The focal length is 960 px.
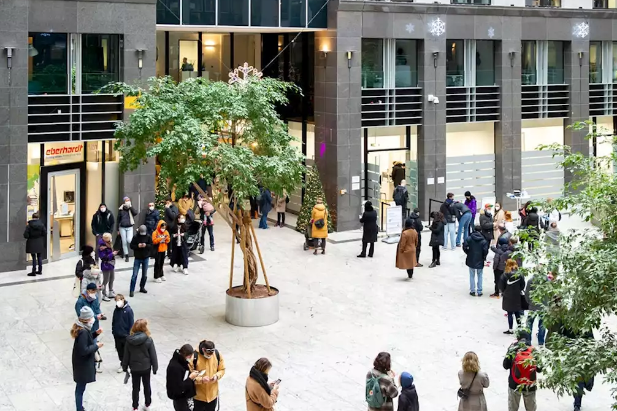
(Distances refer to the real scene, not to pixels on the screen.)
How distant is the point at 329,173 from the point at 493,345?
1298 cm

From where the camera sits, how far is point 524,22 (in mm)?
33737

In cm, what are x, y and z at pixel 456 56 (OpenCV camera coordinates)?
(503, -508, 3291)

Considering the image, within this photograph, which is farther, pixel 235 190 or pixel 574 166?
pixel 235 190

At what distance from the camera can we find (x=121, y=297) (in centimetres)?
1602

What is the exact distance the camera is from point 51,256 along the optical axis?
86.4 feet

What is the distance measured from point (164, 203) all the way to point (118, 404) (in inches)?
482

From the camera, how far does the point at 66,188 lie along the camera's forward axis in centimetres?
2665

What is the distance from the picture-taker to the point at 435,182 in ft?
106

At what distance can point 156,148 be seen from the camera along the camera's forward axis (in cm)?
1917

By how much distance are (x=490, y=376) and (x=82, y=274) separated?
26.8 feet

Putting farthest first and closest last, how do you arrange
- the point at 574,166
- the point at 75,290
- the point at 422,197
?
the point at 422,197 → the point at 75,290 → the point at 574,166

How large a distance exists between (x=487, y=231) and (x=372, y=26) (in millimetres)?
9026

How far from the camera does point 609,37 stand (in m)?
35.9

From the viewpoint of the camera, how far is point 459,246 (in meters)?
28.6

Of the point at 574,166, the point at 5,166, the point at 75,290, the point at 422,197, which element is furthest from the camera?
the point at 422,197

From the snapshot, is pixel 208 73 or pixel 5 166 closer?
pixel 5 166

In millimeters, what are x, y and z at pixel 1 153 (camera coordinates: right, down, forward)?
(-7891, -1339, 24840)

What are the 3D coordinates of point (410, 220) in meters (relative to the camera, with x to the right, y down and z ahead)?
(2.63, 0.38, 24.83)

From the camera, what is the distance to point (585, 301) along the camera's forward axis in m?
10.4

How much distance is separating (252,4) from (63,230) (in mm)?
8874

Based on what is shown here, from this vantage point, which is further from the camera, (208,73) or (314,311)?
(208,73)

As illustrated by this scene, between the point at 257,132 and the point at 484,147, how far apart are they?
50.1ft
